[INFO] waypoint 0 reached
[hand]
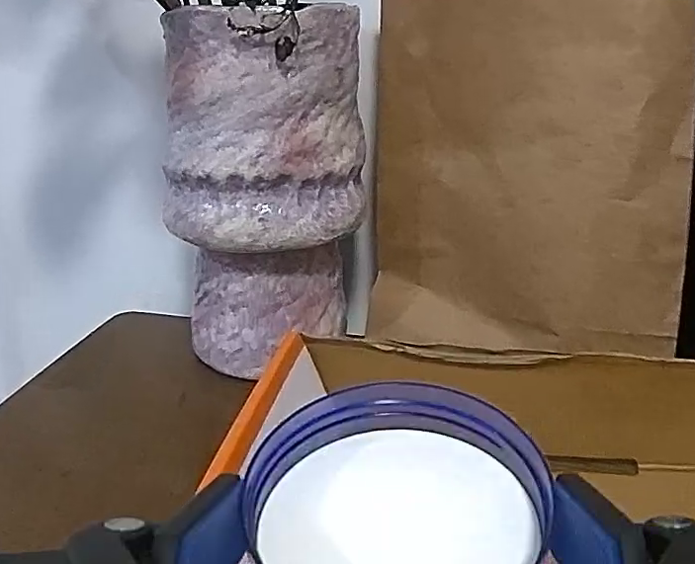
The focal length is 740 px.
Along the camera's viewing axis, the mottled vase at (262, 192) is 17.1 inches out.
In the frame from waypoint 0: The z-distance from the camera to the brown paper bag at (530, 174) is 17.5 inches.
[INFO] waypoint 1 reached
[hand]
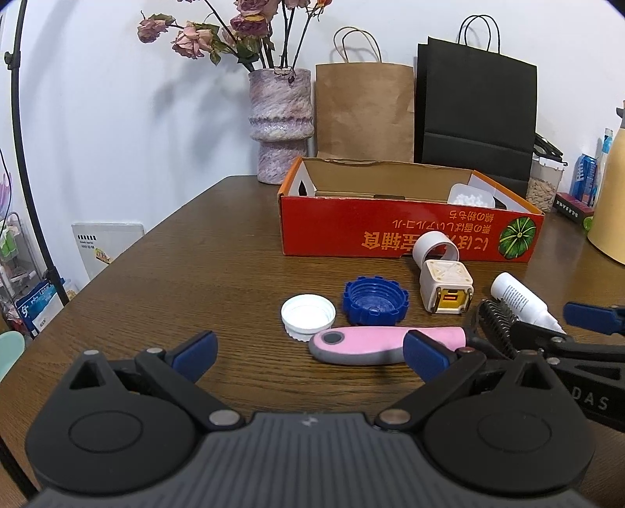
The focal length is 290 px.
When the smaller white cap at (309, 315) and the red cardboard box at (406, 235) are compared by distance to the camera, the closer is the smaller white cap.
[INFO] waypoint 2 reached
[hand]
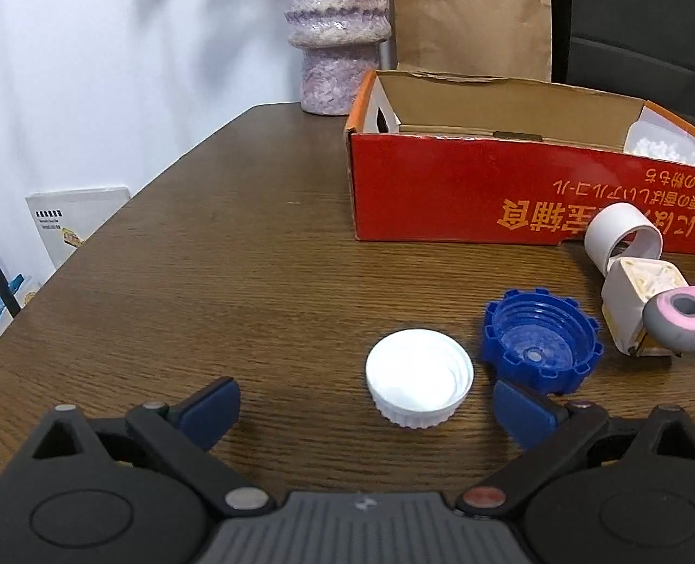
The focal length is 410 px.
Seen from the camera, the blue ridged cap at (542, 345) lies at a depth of 6.3 inches.
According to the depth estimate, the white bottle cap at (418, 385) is 5.8 inches from the camera.
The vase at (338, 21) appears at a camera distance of 15.8 inches.
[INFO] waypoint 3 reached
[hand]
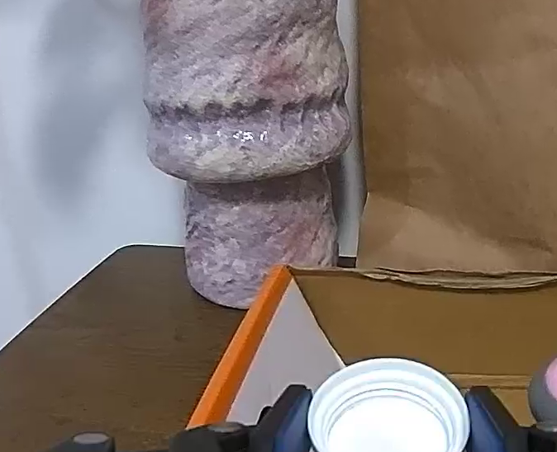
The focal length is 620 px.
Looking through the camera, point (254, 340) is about 9.9 inches away.
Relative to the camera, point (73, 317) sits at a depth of 16.7 inches.
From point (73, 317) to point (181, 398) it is 5.3 inches.
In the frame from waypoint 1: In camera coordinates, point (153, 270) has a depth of 12.0 inches.
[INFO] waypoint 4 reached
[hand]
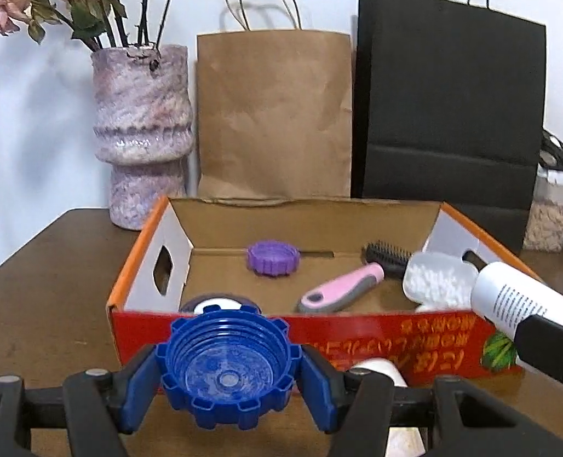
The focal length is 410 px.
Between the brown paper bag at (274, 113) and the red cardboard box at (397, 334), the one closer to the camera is the red cardboard box.
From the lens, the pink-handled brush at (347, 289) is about 14.6 inches away.
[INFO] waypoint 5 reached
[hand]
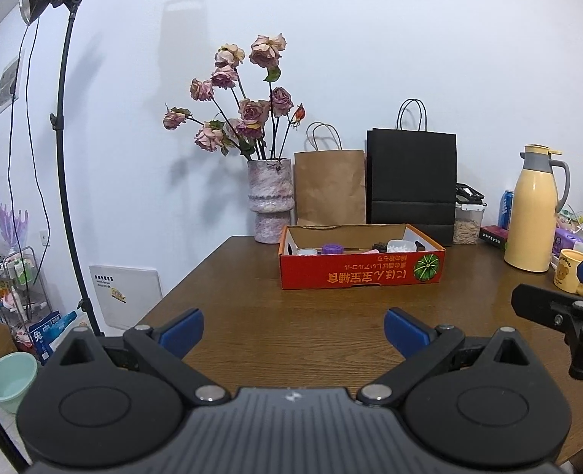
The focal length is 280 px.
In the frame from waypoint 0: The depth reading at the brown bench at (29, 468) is 15.2 inches.
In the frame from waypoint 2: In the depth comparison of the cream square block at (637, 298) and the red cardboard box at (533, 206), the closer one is the cream square block.
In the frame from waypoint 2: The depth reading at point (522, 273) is 8.7 inches.
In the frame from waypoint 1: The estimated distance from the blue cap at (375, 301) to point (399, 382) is 2.9 inches.
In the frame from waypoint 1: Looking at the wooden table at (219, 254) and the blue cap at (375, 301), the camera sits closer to the blue cap.
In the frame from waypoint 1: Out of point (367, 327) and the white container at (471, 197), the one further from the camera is the white container at (471, 197).
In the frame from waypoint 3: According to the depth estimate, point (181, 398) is 13.0 inches from the camera.
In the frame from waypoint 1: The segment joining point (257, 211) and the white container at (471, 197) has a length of 12.7 inches.
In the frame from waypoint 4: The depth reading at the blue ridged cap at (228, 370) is 5.6 inches.
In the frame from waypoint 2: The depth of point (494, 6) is 15.5 inches.
